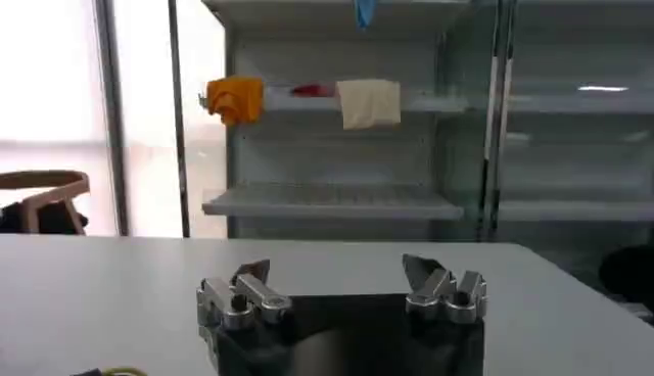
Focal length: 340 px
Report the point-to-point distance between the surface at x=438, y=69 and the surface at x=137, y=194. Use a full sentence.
The distance of the surface at x=438, y=69 from the surface at x=137, y=194 is about 1.646 metres.
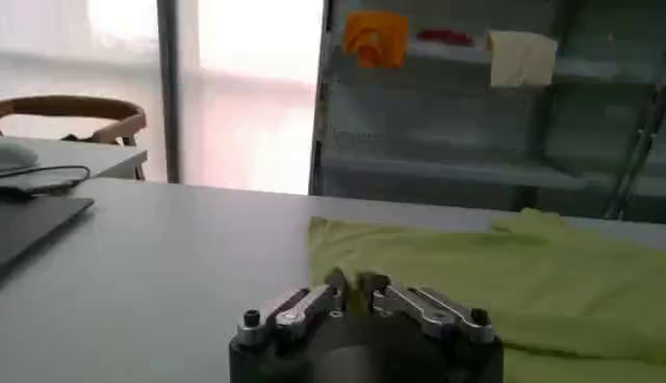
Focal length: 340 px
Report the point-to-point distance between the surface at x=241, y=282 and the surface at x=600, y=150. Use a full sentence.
The distance of the surface at x=241, y=282 from the surface at x=600, y=150 is about 1.647 metres.
